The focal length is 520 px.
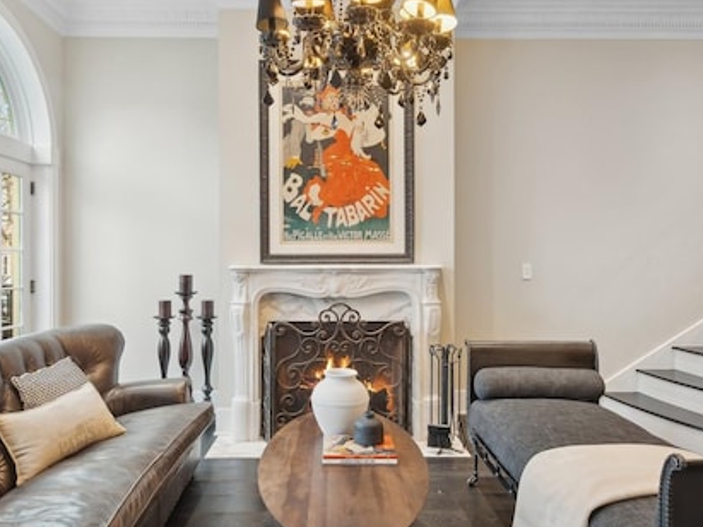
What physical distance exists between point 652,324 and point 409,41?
3.39m

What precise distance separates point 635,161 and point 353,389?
326 cm

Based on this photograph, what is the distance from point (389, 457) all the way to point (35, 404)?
5.41ft

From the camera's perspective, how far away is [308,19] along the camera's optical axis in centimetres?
205

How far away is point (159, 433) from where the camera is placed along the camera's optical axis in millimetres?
2572

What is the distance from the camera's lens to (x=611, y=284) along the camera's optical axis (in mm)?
4275

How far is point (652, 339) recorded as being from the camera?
430 centimetres

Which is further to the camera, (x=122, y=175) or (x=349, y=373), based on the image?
(x=122, y=175)

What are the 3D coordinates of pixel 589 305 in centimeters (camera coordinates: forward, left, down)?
(428, -195, 34)

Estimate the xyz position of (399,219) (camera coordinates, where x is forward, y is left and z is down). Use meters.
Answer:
(3.86, -0.35, -0.33)

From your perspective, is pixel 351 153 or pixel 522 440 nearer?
pixel 522 440

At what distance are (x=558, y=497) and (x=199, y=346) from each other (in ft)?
10.0

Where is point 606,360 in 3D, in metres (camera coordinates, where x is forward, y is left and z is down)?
(4.28, -2.08, 0.79)

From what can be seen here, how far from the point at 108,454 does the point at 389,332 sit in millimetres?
2118

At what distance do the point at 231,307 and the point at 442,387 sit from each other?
1608 mm

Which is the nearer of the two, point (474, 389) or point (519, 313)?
point (474, 389)

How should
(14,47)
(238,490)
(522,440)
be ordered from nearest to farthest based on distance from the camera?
1. (522,440)
2. (238,490)
3. (14,47)

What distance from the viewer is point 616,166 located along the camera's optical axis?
167 inches

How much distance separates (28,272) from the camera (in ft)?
13.2

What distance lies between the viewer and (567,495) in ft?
6.33

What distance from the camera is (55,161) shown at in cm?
407

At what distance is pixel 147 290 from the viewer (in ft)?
13.9

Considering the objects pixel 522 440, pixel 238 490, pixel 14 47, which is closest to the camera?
pixel 522 440
